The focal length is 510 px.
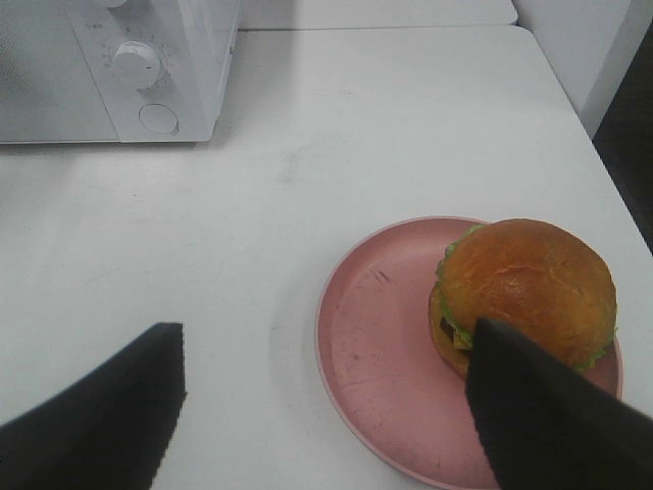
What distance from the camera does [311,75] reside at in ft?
2.035

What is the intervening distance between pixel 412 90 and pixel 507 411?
0.537 meters

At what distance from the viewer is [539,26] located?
2.158 ft

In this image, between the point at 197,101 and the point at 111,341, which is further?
the point at 197,101

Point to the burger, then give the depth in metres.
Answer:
(531,287), 0.298 metres

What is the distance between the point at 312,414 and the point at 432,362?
0.093 meters

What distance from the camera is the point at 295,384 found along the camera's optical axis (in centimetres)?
36.6

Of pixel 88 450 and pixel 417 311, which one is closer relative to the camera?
pixel 88 450

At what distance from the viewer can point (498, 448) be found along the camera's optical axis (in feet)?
0.347

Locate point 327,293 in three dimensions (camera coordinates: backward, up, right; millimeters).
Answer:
(-386, -52, 0)

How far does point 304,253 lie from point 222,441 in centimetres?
16.4

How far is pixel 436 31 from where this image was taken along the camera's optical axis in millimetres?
682

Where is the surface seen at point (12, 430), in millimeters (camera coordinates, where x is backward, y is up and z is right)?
(-74, -29, -45)

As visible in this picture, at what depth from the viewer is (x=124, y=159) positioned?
1.723ft

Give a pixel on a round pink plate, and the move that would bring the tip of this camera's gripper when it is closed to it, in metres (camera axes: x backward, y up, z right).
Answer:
(378, 338), offset (-0.261, -0.053, 0.038)

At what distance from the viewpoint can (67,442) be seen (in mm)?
70

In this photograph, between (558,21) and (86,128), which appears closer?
(86,128)

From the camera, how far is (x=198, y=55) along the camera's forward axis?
0.464 metres

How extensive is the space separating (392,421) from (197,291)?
184mm
